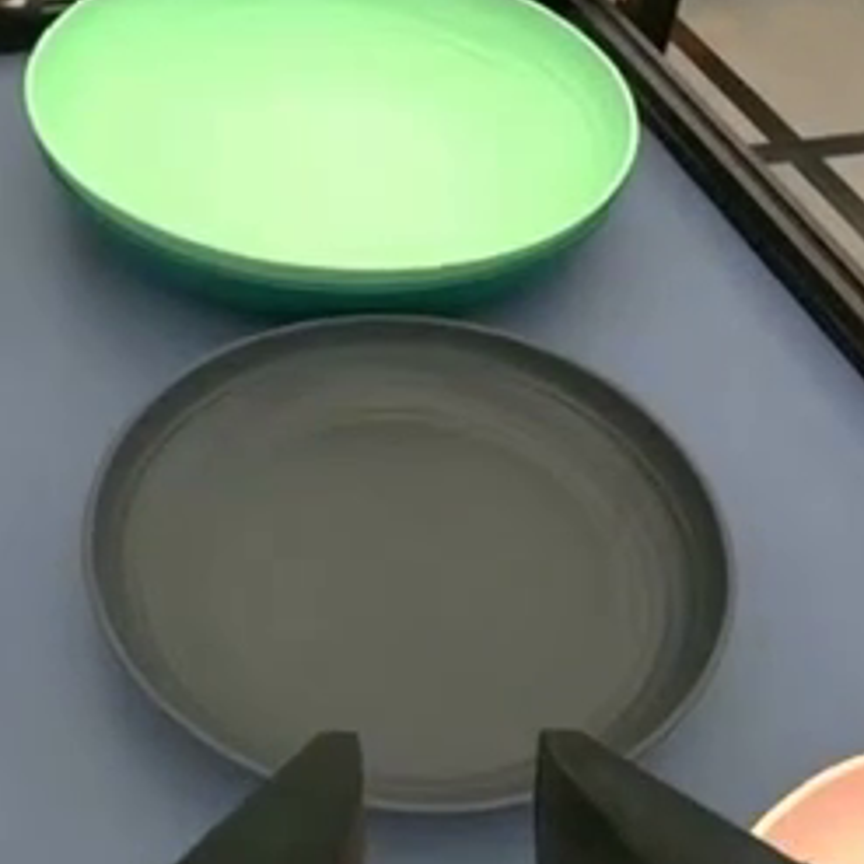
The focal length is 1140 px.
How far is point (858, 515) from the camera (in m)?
0.38
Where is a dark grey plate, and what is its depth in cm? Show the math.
Location: (404, 557)
Edge pixels: (89, 566), (729, 566)
Span in the image = 729 − 89 = 640 px
Actual span ≈ 19.3 cm
Depth = focal length × actual span / span in the image = 1140 × 19.3 / 640 = 34.4 cm
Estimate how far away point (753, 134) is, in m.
2.15
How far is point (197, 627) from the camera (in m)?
0.34
